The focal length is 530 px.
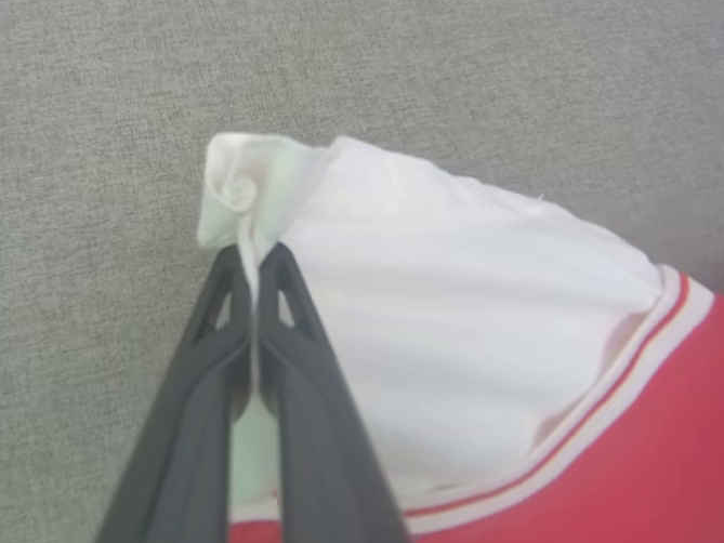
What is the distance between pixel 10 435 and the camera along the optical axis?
0.15m

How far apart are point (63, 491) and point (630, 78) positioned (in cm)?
28.2

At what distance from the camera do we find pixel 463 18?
0.24 metres

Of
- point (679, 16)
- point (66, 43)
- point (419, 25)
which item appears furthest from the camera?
point (679, 16)

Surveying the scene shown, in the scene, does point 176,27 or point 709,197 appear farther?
point 709,197

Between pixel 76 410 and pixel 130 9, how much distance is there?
0.16m

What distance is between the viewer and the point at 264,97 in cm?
20.0

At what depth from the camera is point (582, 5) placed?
0.857ft

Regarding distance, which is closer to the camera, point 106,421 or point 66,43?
point 106,421

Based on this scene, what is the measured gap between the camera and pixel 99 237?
0.17 meters

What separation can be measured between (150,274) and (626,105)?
0.22 m

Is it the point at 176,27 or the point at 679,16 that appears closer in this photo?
the point at 176,27

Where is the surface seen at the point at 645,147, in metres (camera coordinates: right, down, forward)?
(0.122, -0.055, 0.247)

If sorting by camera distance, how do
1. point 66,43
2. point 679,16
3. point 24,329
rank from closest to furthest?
point 24,329
point 66,43
point 679,16

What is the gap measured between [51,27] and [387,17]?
0.14m

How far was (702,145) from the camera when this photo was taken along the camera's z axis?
0.26 meters

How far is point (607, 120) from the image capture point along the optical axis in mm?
245

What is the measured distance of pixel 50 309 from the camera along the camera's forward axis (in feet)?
0.53

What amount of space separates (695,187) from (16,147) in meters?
0.28

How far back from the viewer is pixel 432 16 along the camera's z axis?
23.3cm

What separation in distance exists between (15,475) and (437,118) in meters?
0.20

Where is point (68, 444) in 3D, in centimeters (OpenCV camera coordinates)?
(-9.0, 5.4, 15.5)

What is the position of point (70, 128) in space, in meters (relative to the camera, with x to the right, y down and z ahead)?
(-0.106, -0.052, 0.176)
